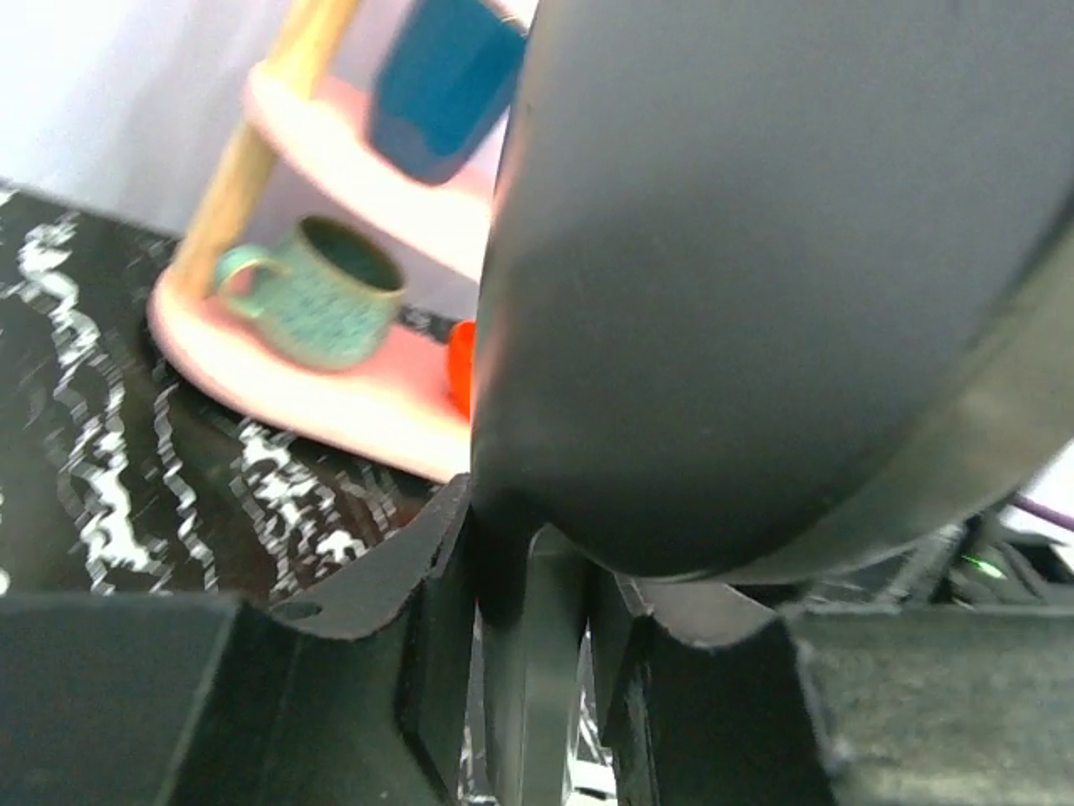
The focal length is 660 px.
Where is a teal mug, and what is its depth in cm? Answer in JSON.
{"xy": [319, 294], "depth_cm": 44.2}
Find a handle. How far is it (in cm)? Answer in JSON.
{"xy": [244, 259], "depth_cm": 41.5}
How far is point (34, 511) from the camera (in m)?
0.320
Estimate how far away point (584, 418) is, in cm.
7.8
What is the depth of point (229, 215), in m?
0.426
